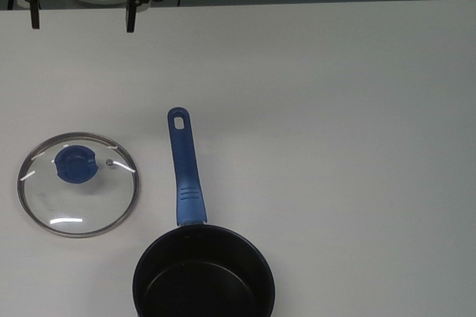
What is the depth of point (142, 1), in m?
0.634
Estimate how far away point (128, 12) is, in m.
0.651
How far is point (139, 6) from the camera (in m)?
0.646
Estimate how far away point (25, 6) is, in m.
0.638
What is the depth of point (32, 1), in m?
0.625
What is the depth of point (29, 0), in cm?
62.3
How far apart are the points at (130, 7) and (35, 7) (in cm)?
8.9
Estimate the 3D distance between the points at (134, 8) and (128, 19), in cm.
1.5
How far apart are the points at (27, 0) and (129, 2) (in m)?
0.095
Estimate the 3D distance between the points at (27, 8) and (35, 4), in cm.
1.4
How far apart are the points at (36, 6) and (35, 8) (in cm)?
1.1
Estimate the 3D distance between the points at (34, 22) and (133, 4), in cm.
9.8
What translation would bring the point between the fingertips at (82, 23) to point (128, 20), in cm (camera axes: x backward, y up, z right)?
1.5, -0.2, 4.6
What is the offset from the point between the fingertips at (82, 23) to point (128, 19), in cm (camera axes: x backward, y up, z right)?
1.7, -0.1, 4.6
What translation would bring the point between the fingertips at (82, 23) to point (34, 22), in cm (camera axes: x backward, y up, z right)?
2.0, -0.5, -4.4
